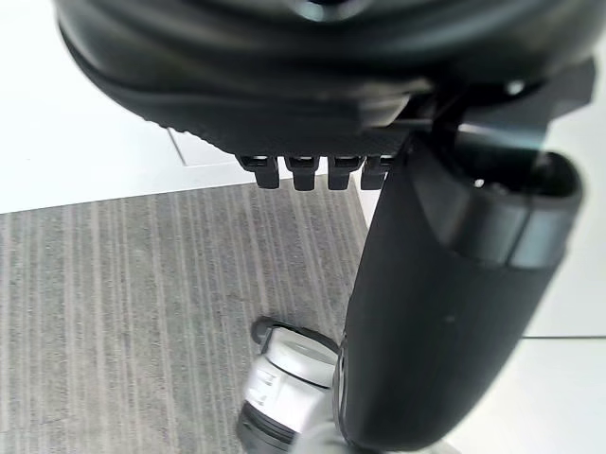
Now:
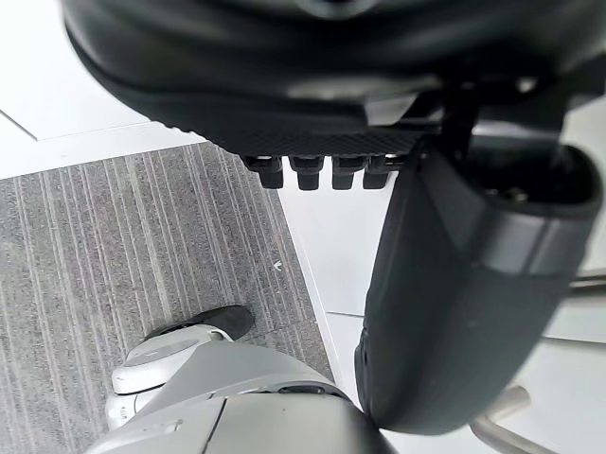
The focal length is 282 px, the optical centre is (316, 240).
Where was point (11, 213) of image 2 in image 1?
[144, 225]
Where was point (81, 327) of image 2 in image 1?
[195, 331]
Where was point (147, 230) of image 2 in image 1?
[255, 248]
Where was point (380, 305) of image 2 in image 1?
on the gripper
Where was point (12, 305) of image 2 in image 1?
[137, 306]
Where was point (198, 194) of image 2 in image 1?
[299, 220]
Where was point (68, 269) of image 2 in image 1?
[188, 277]
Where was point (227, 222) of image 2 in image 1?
[322, 246]
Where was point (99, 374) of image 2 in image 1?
[206, 376]
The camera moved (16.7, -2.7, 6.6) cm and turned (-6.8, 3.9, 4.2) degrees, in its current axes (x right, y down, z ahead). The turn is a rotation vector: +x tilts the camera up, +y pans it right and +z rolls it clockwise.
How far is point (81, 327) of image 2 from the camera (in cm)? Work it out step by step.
Same point in image 1: (195, 331)
Lens distortion: small
Without the rotation = (195, 331) rotated by (6.8, -3.9, -4.2) degrees = (182, 307)
Parallax in x = 182 - 81 = 101 px
Pixels from centre = 182 - 316 = -134 px
Depth = (focal length * move right - pixels from centre * move ahead) / parallax = (282 * 16.7 - (-134) * 6.6) / 101 = (4709.4 - (-884.4)) / 101 = 5593.8 / 101 = 55.4 cm
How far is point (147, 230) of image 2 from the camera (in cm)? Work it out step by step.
Same point in image 1: (255, 248)
Lens distortion: small
Without the rotation = (255, 248) rotated by (6.8, -3.9, -4.2) degrees = (234, 220)
Parallax in x = 234 - 147 = 87 px
Pixels from centre = 234 - 316 = -82 px
Depth = (focal length * move right - pixels from centre * move ahead) / parallax = (282 * 16.7 - (-82) * 6.6) / 87 = (4709.4 - (-541.2)) / 87 = 5250.6 / 87 = 60.4 cm
